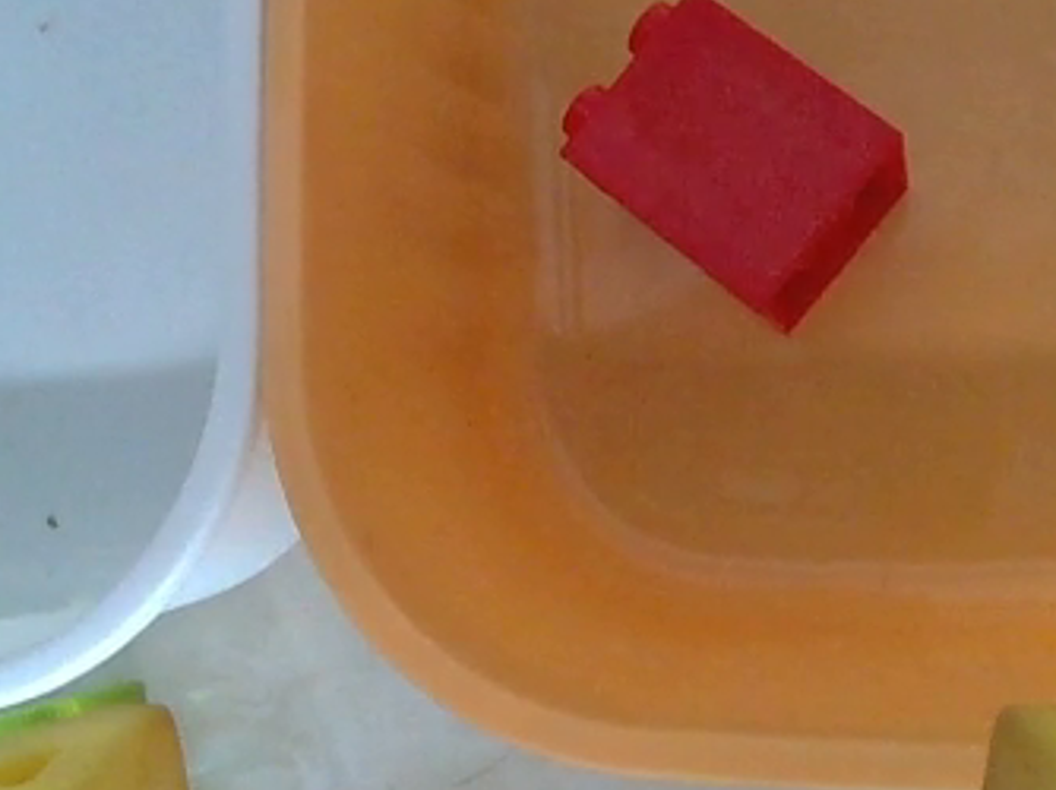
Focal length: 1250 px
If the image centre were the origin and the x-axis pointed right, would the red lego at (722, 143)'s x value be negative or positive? Positive
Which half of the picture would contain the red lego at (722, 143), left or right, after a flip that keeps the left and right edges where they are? Right
